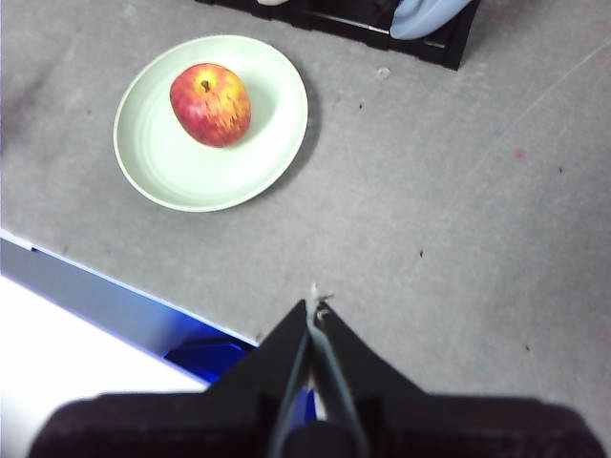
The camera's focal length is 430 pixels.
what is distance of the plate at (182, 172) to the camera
around 43.8 centimeters
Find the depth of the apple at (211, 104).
around 38.3 centimeters
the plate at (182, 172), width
around 19.7 centimeters
